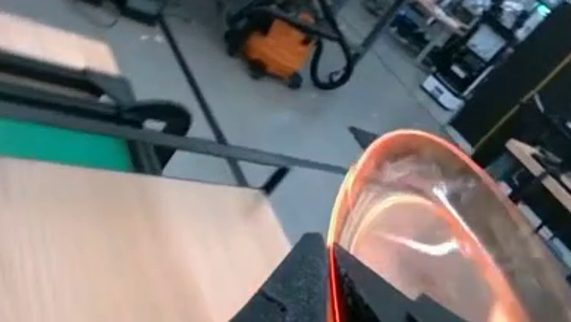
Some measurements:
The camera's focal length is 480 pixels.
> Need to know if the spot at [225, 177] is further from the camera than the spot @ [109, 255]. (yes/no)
yes
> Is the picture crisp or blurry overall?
Somewhat blurry
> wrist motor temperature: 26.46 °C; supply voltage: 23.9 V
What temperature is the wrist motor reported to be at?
The wrist motor is at 26.46 °C.
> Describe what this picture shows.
A gripper holds a clear, orange-rimmed cup-like object near a pale wooden surface, with a wheeled machine with a hose on the grey floor behind.
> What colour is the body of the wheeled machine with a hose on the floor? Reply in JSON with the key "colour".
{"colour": "orange"}
